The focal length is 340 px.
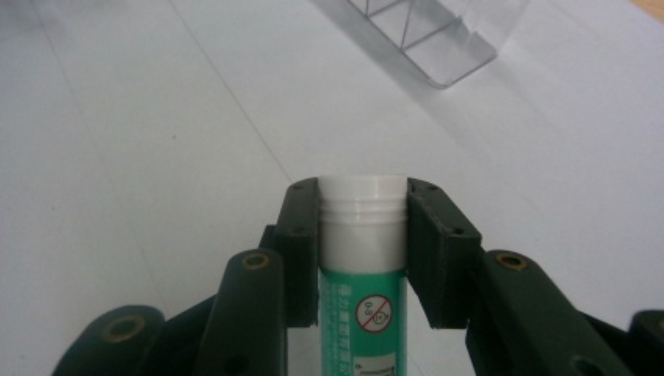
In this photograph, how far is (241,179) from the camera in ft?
0.677

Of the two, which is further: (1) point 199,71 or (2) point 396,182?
(1) point 199,71

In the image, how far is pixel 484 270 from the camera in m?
0.069

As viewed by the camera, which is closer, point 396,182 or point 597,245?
point 396,182

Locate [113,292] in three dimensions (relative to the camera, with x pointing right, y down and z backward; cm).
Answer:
(-11.6, 5.6, -18.0)

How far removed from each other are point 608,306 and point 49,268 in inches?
11.83

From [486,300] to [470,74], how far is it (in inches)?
8.29

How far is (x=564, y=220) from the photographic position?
7.70 inches

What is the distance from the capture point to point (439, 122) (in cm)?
22.2

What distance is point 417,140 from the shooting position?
0.217m

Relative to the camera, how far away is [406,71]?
240mm

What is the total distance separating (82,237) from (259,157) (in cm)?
11.0

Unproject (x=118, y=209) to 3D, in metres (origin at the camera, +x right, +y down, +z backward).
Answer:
(-0.125, 0.013, -0.199)

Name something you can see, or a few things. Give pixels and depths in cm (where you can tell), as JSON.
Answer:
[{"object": "green tube", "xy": [364, 314], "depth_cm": 8.8}, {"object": "clear organizer", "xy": [439, 38]}]

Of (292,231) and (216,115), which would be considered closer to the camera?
(292,231)

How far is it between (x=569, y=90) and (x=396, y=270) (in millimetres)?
223

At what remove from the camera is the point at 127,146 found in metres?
0.216

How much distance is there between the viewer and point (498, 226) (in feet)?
0.637
